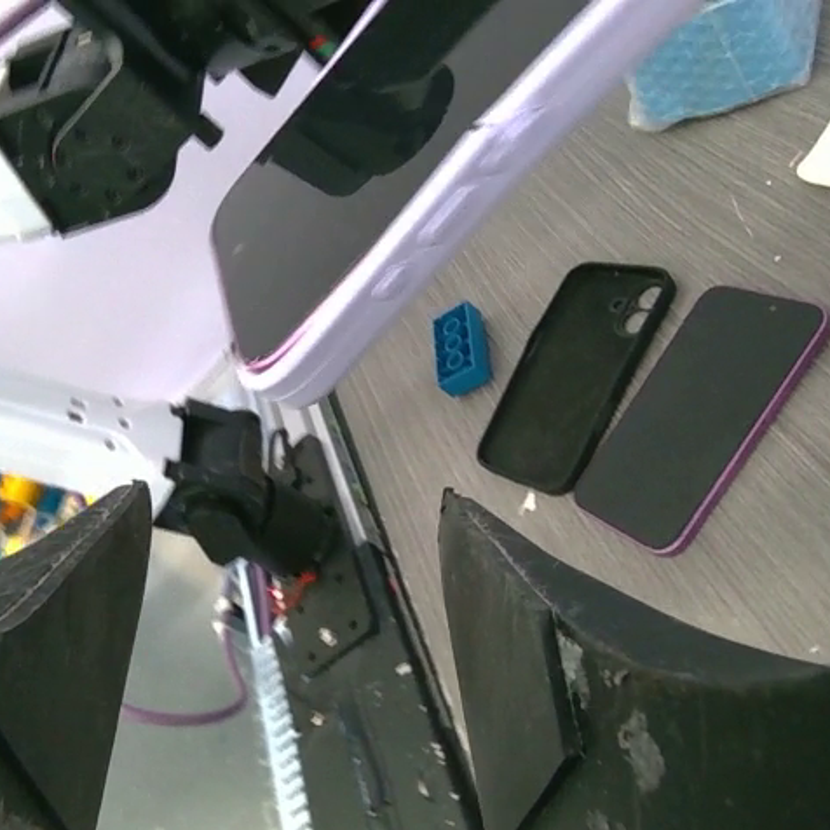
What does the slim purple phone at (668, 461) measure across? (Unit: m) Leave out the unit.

0.070

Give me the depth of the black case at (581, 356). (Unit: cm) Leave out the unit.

46.5

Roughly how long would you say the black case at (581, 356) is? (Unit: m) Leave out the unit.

0.152

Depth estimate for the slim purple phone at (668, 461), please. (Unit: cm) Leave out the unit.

39.1

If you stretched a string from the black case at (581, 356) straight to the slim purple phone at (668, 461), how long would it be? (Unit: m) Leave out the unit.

0.097

